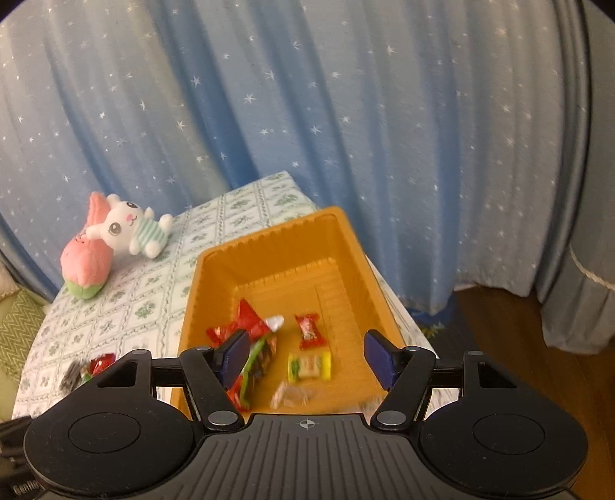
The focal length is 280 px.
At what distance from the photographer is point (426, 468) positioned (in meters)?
0.041

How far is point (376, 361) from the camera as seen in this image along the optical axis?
11.0cm

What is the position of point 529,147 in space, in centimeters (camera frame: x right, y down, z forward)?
(71.7, -38.0, 66.1)

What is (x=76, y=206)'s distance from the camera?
31.07 inches

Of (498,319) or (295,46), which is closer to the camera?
(295,46)

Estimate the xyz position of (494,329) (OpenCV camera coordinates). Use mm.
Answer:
(777, 260, 992)

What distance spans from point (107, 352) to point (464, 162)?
3.471ft

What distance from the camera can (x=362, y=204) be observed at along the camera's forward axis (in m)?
0.858

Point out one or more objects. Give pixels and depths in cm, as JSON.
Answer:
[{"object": "sweets", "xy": [309, 331], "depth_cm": 30.7}, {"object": "orange tray", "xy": [356, 246], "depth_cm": 31.3}]

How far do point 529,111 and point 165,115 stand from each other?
1046mm

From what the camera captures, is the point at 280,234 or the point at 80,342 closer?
the point at 280,234

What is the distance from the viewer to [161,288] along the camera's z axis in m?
0.473

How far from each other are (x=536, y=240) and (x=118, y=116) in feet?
4.827

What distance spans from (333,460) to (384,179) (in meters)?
0.830

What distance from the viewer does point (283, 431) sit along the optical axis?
2.10 inches

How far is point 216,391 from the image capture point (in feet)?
0.222

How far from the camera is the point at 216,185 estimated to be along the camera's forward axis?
0.722 meters

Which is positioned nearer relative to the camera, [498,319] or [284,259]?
[284,259]
